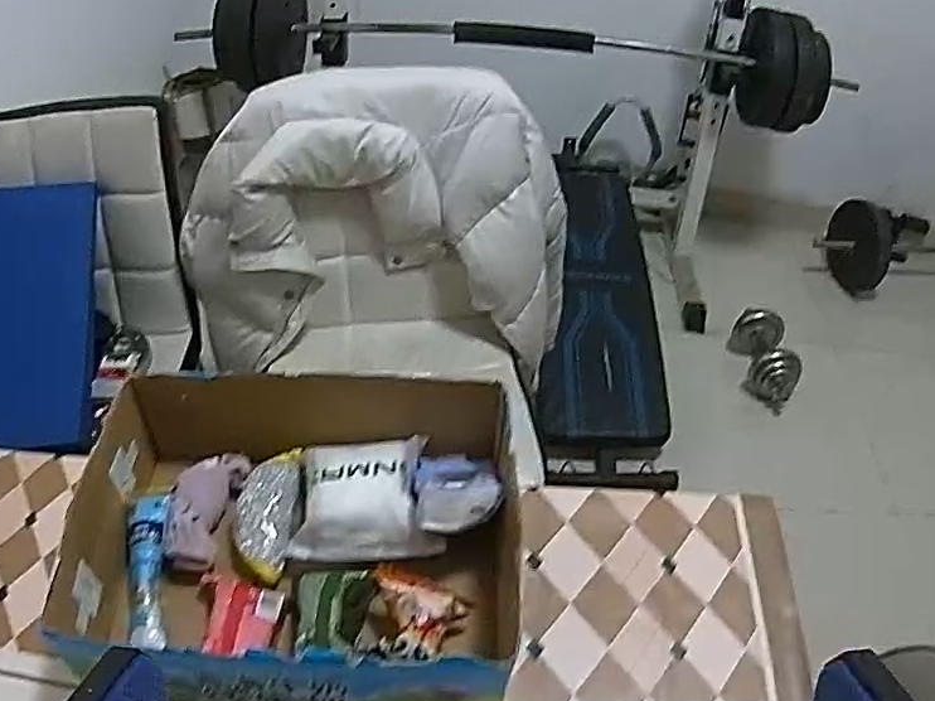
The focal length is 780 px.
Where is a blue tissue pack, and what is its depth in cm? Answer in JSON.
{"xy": [455, 491], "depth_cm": 57.2}
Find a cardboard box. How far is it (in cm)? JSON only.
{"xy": [93, 509], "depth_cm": 54.2}
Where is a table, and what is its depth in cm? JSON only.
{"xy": [623, 573], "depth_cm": 63.3}
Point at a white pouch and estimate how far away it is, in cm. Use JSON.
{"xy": [358, 497], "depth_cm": 58.9}
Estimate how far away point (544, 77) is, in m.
1.968
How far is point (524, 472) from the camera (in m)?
1.087
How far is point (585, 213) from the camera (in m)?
1.922
